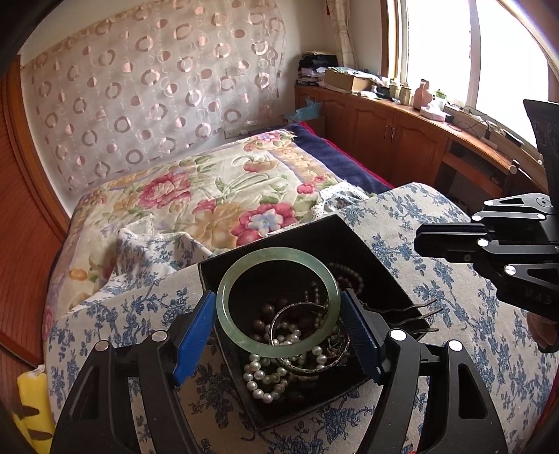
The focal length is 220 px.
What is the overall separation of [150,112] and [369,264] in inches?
74.36

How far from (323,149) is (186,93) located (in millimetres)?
1260

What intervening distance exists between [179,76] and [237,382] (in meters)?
1.918

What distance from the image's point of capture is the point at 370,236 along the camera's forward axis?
24.3 cm

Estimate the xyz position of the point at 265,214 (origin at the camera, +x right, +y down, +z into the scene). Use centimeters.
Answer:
(-4.6, -7.5, 69.1)

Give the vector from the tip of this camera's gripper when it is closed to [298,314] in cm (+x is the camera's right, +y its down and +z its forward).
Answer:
(1.6, 3.0, 4.1)

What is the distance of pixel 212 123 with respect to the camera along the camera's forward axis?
1.636 meters

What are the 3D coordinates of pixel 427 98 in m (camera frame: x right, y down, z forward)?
(0.972, -0.913, 0.927)

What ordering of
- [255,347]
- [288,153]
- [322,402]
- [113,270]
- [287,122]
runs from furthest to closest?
1. [287,122]
2. [288,153]
3. [113,270]
4. [322,402]
5. [255,347]

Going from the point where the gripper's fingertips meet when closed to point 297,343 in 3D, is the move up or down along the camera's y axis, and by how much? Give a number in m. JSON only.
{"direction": "down", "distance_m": 0.020}

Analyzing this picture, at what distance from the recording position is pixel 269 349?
10.0cm

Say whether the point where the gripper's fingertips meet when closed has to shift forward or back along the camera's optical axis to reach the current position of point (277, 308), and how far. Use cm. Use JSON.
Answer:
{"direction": "forward", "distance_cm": 4.4}

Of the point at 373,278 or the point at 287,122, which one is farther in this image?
the point at 287,122

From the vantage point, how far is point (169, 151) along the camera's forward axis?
5.236 feet

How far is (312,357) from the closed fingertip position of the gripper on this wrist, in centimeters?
6.0

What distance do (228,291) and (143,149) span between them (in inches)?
74.96

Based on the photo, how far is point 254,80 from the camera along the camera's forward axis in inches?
59.30

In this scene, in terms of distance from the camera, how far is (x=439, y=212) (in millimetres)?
270

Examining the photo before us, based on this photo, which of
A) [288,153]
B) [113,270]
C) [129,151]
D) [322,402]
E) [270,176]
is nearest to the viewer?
[322,402]

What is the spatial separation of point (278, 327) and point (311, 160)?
0.931 metres

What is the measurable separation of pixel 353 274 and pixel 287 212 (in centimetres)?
53.3

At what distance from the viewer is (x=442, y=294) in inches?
7.09

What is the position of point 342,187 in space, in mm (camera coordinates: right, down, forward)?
(243, -193, 782)

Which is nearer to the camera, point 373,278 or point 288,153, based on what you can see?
point 373,278

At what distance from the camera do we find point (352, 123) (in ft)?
4.544

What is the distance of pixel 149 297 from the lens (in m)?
0.196

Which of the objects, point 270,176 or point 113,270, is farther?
point 270,176
